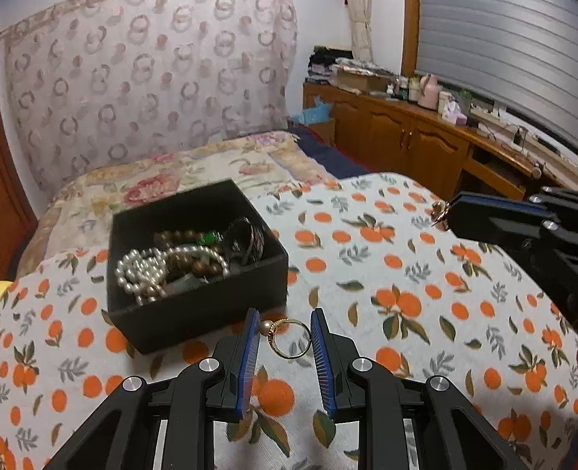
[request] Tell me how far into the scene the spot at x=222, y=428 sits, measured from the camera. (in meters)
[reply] 0.127
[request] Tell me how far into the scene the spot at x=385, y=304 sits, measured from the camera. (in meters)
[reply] 0.209
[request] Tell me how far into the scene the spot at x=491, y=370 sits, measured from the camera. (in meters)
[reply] 0.148
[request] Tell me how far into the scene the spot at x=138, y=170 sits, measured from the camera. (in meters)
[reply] 1.084
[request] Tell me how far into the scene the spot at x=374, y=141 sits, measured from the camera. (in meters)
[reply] 1.561
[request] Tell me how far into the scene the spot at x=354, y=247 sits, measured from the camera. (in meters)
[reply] 0.266
